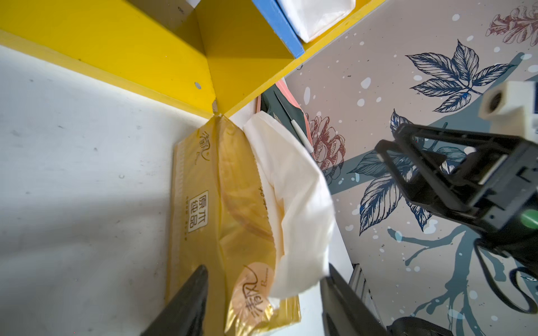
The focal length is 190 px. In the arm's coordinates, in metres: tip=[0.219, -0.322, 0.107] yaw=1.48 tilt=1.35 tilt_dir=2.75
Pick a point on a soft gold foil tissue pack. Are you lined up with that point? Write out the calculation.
Soft gold foil tissue pack: at (221, 235)
Spot straight below the gripper: (230, 278)
Error right in the image: about -0.007 m
Error up in the image: about 0.022 m
Image right, in the arm's axes = (cos(yaw), sin(yaw)) = (cos(1.48), sin(1.48)) = (0.091, 0.996)
Image up, in the arm's axes = (-sin(yaw), cos(yaw)) = (-0.996, 0.091)
Move = error right * image right + error up * image up = -0.007 * (0.091, 0.996) + 0.022 * (-0.996, 0.091) = (-0.023, -0.005) m
New position = tip + move = (0.219, -0.322) + (-0.023, -0.005) = (0.196, -0.327) m
Length of the move = sqrt((-0.023)^2 + (-0.005)^2) = 0.024 m
Lined up (within 0.02 m)? 0.024 >= 0.02, so no
